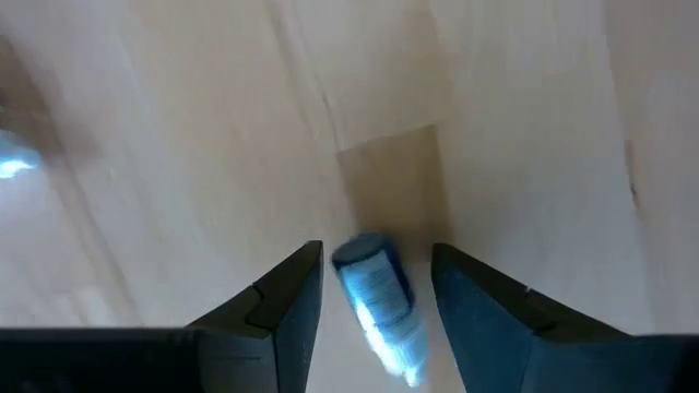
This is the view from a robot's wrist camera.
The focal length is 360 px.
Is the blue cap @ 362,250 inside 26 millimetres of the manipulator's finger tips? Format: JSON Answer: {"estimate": true}
